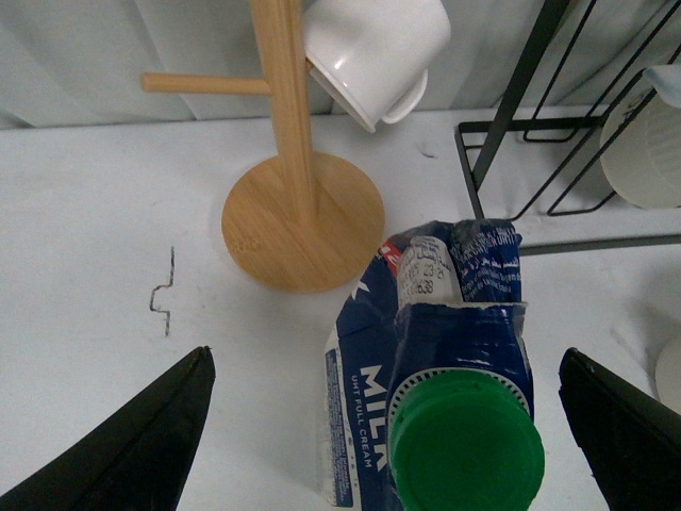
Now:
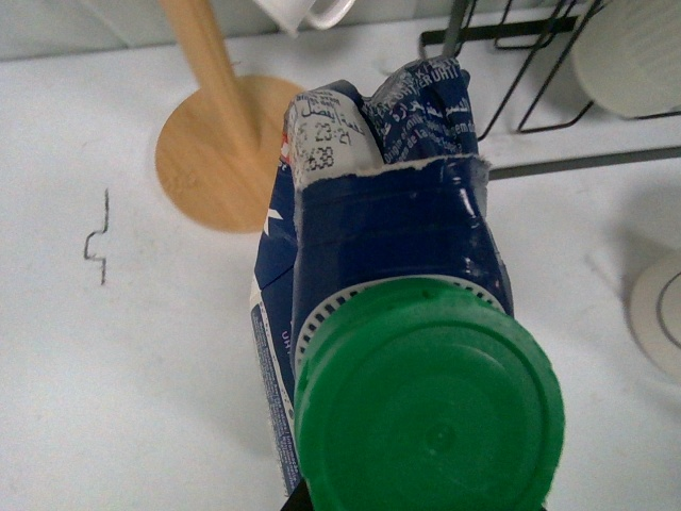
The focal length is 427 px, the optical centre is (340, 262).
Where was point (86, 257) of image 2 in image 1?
[152, 309]
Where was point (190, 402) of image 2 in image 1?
[248, 454]
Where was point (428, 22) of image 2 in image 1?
[462, 113]
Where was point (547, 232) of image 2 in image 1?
[575, 305]
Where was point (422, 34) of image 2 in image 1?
[459, 124]
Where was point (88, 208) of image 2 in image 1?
[155, 263]
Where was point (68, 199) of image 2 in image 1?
[137, 254]
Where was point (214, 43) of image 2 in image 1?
[304, 135]
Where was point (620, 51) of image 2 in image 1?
[645, 161]
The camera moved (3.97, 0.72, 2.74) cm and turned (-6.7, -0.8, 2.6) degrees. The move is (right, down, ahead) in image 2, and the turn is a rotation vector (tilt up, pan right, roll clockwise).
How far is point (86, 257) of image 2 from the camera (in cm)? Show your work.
Same point in image 1: (152, 309)
Lens distortion: small
Without the rotation = (152, 309) rotated by (6.7, 0.8, -2.6) degrees = (162, 267)
Shift in x = 162 - 86 = 76 px
Pixels from centre = 162 - 340 = -178 px
Depth = (focal length * move right - pixels from centre * move ahead) / shift = (427 * 3.97 - (-178) * 2.74) / 76 = (1695.19 - (-487.72)) / 76 = 2182.91 / 76 = 28.7 cm
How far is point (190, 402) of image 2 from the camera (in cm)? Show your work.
Same point in image 1: (248, 454)
Lens distortion: small
Without the rotation = (248, 454) rotated by (6.7, 0.8, -2.6) degrees = (265, 400)
Shift in x = 265 - 190 = 75 px
Pixels from centre = 265 - 340 = -75 px
Depth = (focal length * move right - pixels from centre * move ahead) / shift = (427 * 3.97 - (-75) * 2.74) / 75 = (1695.19 - (-205.5)) / 75 = 1900.69 / 75 = 25.3 cm
